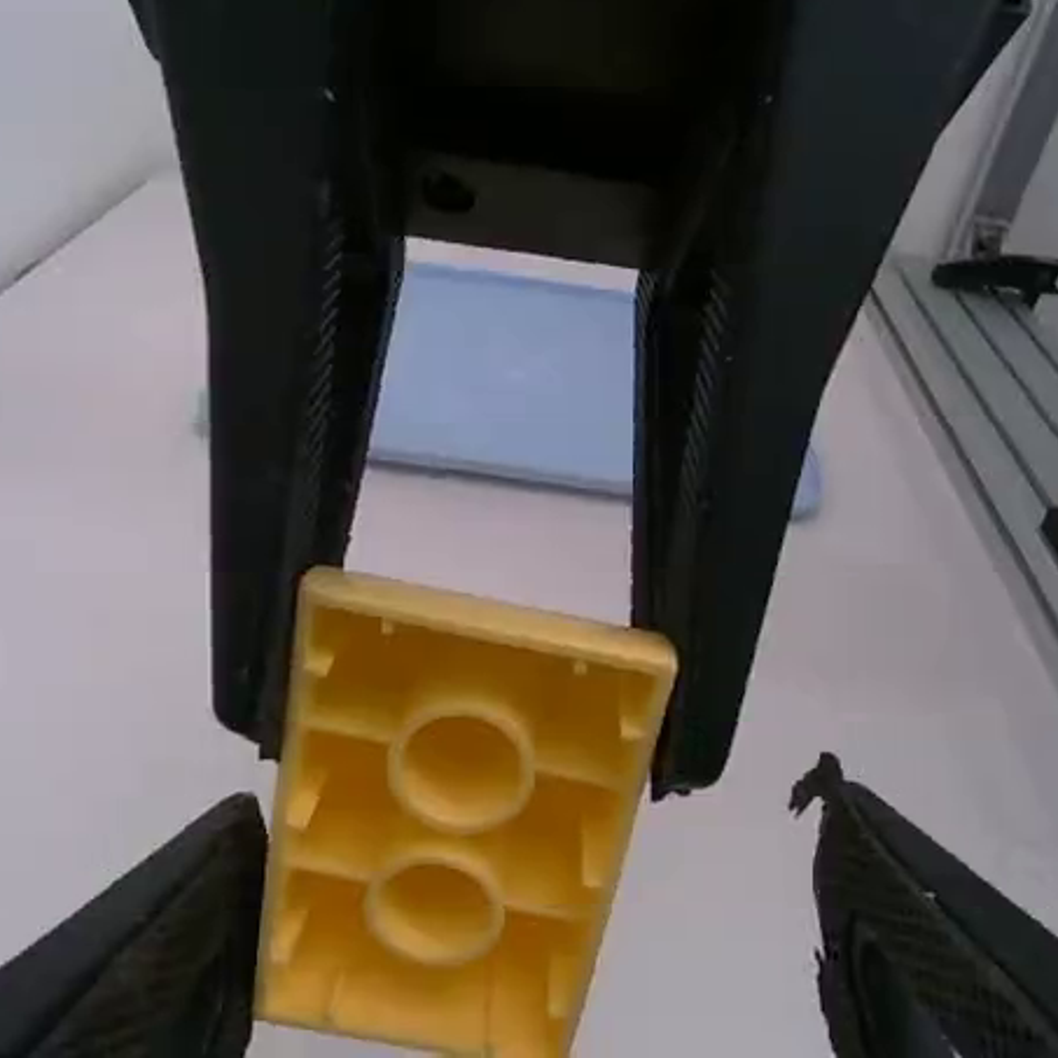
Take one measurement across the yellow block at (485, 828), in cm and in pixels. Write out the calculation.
Physical span: about 3.0 cm
Edge pixels: (277, 791), (624, 853)
Apparent span = sqrt((624 - 277)^2 + (853 - 791)^2) = 352 px
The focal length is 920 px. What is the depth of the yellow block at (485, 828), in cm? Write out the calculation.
Distance = focal length * physical span / apparent span = 920 * 3.0 / 352 = 7.8 cm
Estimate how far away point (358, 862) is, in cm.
8.0
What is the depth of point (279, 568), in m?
0.071
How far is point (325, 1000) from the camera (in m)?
0.084
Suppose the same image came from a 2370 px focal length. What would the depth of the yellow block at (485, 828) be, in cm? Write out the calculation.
Distance = focal length * physical span / apparent span = 2370 * 3.0 / 352 = 20.2 cm
